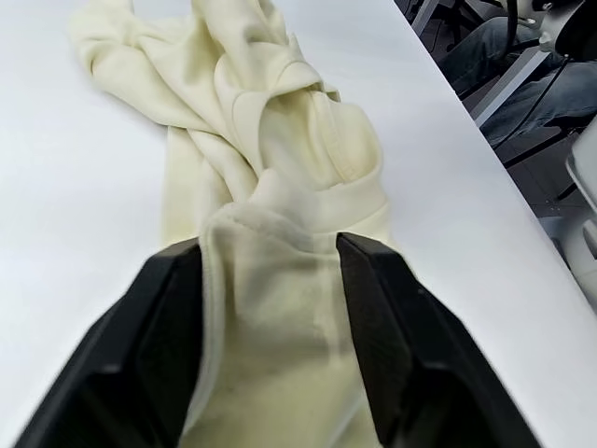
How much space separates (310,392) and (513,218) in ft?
0.658

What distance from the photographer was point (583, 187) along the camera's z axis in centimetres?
16.9

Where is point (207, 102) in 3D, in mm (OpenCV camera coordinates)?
(-46, -69, 145)

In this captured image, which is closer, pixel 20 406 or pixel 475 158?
pixel 20 406

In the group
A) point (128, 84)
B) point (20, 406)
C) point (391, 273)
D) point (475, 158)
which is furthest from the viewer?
point (475, 158)

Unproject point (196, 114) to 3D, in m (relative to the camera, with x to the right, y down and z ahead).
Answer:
(-0.054, -0.065, 0.151)

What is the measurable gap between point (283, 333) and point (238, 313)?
0.015 m

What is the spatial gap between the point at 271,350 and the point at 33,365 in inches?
3.74

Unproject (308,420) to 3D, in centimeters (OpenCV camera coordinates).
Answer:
(0.3, 5.1, 7.9)

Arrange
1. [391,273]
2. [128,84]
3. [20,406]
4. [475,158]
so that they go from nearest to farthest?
[391,273] < [20,406] < [128,84] < [475,158]

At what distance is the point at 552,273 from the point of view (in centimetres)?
18.5

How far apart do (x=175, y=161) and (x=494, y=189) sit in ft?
0.727

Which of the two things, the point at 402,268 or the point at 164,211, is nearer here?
the point at 402,268

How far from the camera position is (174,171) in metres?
0.144

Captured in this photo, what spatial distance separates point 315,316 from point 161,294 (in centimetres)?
4.7

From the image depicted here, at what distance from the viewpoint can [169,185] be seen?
0.141m

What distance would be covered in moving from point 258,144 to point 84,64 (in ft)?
0.444

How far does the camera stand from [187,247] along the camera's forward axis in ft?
0.232

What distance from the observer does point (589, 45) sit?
0.201 metres

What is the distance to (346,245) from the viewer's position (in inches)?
2.95

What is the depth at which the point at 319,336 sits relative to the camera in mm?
87

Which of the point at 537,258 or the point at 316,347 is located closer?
the point at 316,347

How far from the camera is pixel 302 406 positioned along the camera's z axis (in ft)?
0.265
